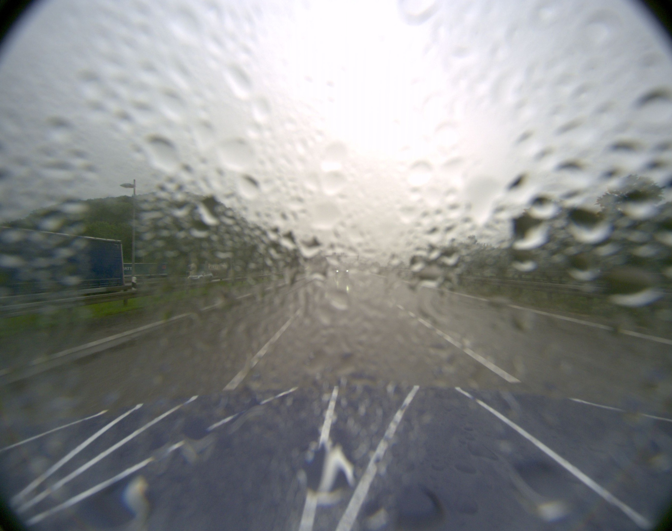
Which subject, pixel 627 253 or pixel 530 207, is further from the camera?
pixel 530 207

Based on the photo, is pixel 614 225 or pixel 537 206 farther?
pixel 537 206

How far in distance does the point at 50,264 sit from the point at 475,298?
21.3 m

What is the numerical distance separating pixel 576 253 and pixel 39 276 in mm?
48936

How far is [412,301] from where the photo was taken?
32.4ft

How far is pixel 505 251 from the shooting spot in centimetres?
7033

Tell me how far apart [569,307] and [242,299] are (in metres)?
13.8

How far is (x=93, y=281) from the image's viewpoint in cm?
1447

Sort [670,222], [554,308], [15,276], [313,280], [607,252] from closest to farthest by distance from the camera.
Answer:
[313,280]
[554,308]
[15,276]
[670,222]
[607,252]

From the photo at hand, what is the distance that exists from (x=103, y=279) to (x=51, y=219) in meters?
99.3

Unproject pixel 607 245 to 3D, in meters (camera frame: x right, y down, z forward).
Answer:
(31.25, -2.64, 27.28)

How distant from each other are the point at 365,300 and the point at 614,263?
33.4 metres

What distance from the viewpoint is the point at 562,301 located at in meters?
9.24

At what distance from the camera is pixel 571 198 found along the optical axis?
3330cm

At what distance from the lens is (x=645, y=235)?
23.3 meters

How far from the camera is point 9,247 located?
10863mm

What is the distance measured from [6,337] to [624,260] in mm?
43250

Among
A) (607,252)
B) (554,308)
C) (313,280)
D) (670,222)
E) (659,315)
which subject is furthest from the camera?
(607,252)

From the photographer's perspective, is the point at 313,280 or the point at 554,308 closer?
the point at 313,280

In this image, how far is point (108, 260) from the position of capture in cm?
1552

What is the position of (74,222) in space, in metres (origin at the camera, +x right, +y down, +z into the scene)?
(-87.41, -15.13, 78.58)

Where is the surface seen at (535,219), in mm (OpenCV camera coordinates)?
(29739, -7219, 35470)

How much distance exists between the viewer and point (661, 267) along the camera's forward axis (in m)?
22.1
